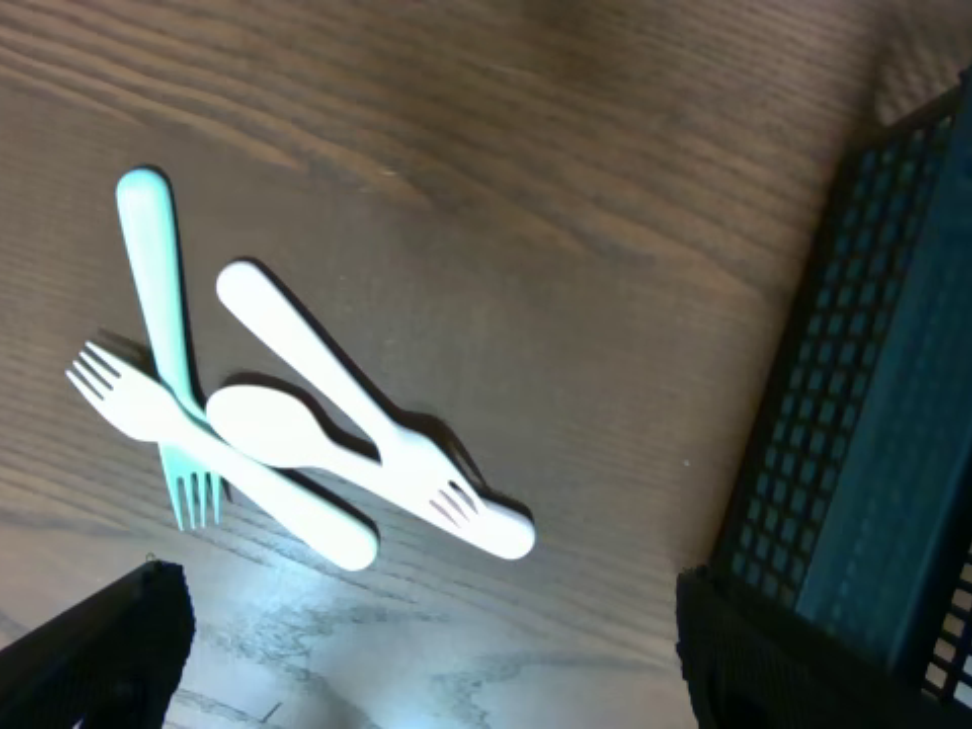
**Question:** How far is the teal fork at column 144, row 201 from the tool's pointing line, up or down, in the wrist camera image? (in metres) No need to be exact.
**Answer:** up 0.01 m

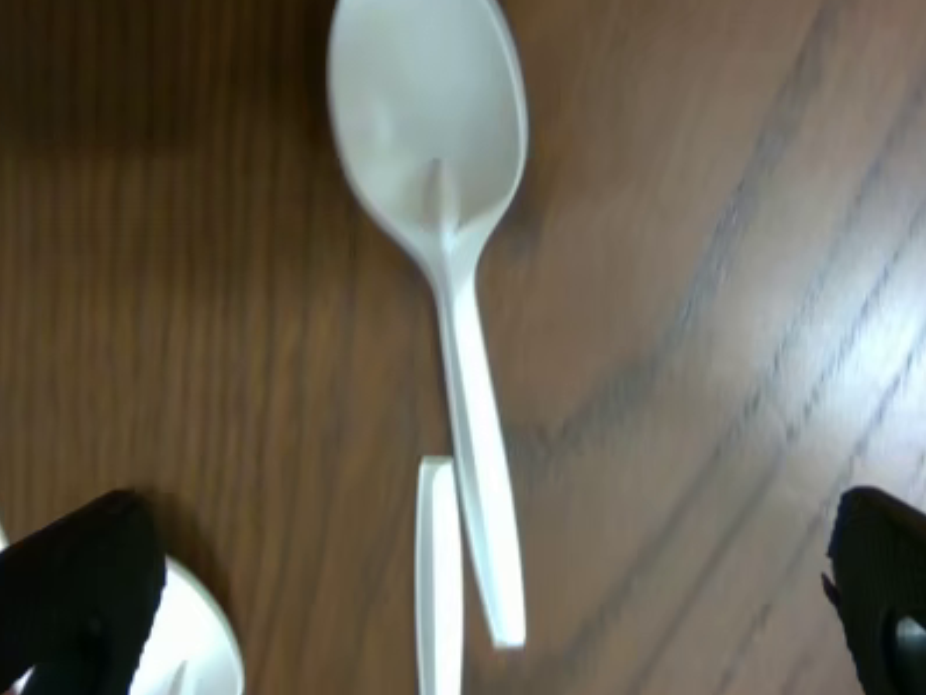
**Question:** How far is the spoon at column 424, row 66 from the tool's pointing line, up or down, in the wrist camera image? (in metres) No need to be exact.
**Answer:** up 0.05 m

